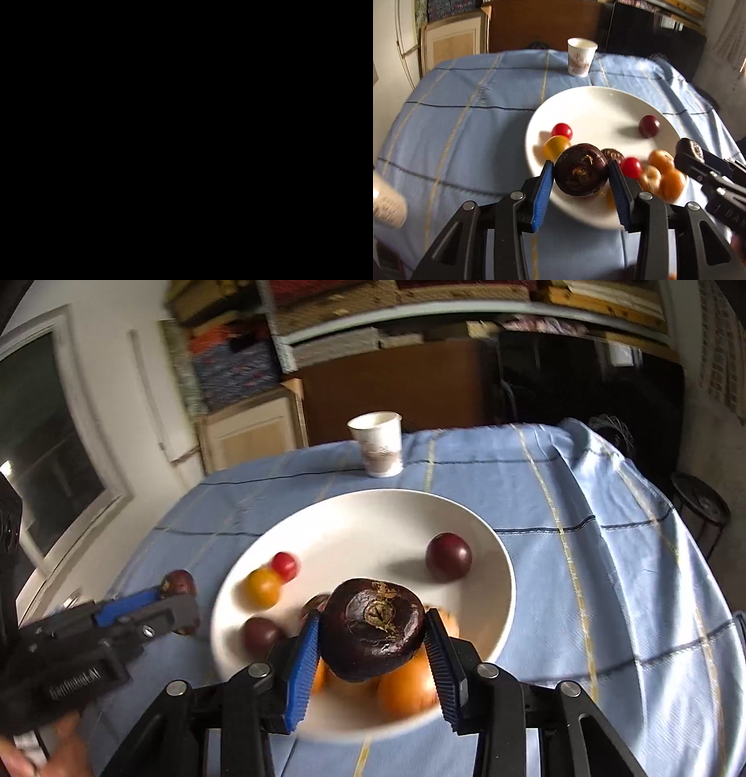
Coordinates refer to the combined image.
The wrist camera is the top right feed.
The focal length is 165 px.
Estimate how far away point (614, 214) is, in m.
0.173
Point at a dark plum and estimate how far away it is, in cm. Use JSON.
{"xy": [648, 126], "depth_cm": 26.9}
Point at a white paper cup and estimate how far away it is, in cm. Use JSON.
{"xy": [581, 57], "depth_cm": 36.6}
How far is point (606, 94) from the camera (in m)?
0.320
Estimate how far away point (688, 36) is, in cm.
104.5
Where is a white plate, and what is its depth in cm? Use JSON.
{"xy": [597, 103], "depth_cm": 31.5}
